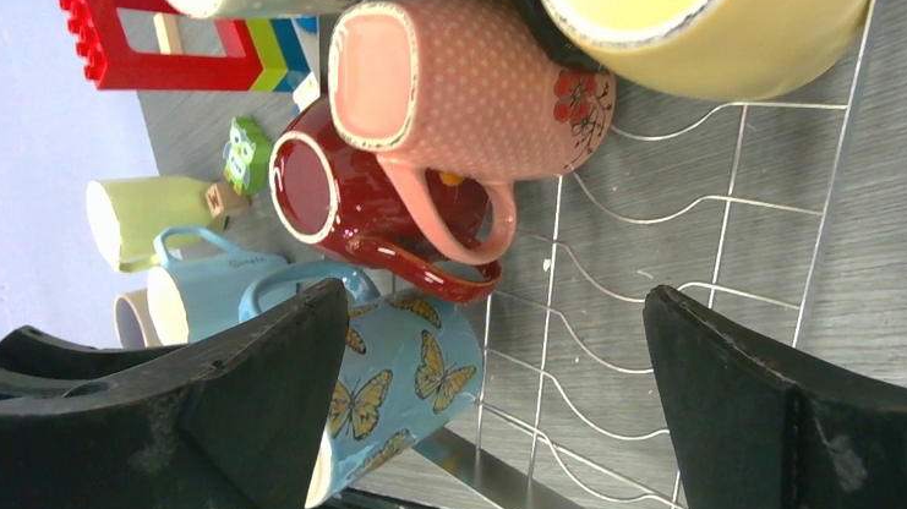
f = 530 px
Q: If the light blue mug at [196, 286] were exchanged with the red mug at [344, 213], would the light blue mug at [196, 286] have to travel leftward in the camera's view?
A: No
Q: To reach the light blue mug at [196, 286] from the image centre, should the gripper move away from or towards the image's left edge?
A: Towards
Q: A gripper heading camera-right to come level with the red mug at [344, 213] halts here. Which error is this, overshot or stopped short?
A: Overshot
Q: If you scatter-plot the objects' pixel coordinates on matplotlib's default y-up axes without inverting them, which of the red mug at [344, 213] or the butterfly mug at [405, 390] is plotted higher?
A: The butterfly mug
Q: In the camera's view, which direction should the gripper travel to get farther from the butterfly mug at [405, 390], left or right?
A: Right
